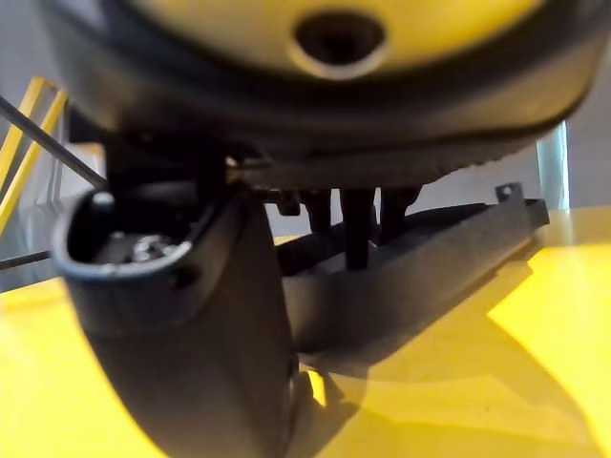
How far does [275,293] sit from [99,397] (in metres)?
0.107

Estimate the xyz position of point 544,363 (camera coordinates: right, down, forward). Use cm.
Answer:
(8.5, 4.7, 10.5)

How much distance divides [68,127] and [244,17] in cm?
4.8

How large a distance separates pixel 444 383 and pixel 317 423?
4.7cm

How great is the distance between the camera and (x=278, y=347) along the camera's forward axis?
7.0cm

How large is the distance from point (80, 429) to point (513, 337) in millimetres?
169

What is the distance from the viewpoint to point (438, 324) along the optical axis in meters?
0.135

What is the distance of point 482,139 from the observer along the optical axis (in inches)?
2.25

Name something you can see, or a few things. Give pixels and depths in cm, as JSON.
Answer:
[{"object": "housing", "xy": [431, 267], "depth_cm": 13.1}]

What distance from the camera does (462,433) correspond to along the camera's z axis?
0.268 ft

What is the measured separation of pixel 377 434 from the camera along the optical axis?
0.085m

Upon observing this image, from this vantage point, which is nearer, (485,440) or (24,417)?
(485,440)

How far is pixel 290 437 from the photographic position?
0.271 ft

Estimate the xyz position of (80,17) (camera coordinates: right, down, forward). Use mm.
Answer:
(-34, -32, 42)

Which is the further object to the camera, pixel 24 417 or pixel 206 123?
pixel 24 417

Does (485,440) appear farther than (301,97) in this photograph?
Yes

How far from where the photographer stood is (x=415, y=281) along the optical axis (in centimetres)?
12.4

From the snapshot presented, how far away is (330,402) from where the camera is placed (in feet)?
0.317
